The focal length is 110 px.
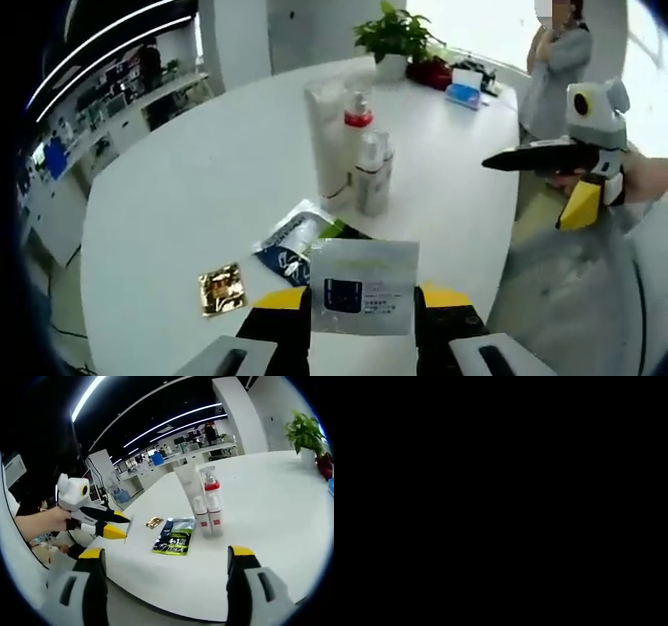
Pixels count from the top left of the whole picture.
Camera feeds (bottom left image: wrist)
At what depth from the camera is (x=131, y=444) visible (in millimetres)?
4928

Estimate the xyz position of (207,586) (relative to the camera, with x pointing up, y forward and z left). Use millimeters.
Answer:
(-166, 150, -78)

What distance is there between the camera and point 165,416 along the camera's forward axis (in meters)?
3.46

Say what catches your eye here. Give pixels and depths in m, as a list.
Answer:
- green pouch [174,535]: 0.324 m

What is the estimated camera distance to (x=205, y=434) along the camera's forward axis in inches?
126.78

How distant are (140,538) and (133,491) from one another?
3.71 metres

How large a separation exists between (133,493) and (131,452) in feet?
8.47

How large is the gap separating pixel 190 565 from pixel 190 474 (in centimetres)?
21.4

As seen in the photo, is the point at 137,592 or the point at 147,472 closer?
the point at 137,592

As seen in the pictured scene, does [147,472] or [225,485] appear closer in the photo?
[225,485]

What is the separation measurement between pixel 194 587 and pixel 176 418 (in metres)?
5.23

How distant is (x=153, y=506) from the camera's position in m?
0.60

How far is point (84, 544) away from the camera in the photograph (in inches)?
50.87

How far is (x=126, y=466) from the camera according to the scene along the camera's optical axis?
16.896ft

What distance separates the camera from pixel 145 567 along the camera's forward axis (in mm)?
253

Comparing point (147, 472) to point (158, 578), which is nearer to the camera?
point (158, 578)

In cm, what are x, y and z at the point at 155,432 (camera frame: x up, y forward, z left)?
(344.3, 472.1, 54.4)

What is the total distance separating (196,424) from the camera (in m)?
4.38
